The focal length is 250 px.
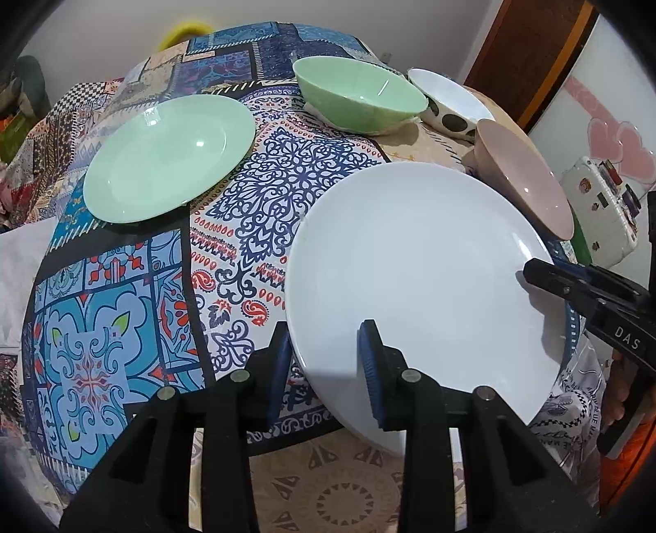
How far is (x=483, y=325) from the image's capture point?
0.14 meters

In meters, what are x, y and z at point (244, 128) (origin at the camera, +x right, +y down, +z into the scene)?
(-0.079, -0.128, 0.202)

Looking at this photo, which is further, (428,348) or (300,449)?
(428,348)

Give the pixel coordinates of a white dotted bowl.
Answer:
(451, 107)

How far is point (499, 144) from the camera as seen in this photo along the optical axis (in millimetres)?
223

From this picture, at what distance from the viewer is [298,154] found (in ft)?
0.60

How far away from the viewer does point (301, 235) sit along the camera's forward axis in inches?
5.20

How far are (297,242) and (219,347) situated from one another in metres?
0.07

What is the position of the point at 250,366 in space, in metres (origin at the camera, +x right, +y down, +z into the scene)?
(-0.029, 0.037, 0.085)

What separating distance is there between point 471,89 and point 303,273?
19.54 inches

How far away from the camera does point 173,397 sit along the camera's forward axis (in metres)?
0.06

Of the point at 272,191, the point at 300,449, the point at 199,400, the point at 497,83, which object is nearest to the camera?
the point at 199,400

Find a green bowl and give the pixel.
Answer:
(361,99)

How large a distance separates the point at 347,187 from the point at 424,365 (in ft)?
0.37

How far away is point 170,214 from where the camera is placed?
0.16 metres

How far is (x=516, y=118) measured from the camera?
4.094 feet

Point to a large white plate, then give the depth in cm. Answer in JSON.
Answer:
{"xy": [418, 279], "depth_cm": 14.4}

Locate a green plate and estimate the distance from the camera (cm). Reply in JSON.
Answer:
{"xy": [168, 156], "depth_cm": 18.8}

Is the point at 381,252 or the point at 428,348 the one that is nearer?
the point at 428,348

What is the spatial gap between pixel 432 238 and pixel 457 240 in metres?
0.02

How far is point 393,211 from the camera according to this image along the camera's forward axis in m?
0.16

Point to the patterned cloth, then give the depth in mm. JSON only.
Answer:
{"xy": [123, 312], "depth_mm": 125}
